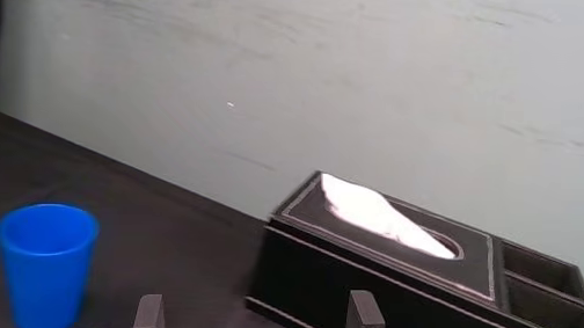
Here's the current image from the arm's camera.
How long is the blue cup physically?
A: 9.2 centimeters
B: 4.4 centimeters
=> A
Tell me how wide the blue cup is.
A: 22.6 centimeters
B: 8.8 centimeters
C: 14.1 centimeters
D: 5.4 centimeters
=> D
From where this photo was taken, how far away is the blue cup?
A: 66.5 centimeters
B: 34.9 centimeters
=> B
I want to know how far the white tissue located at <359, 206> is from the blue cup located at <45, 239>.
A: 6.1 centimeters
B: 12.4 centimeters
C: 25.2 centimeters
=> C
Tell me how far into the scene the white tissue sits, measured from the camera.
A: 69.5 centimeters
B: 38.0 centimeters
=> B
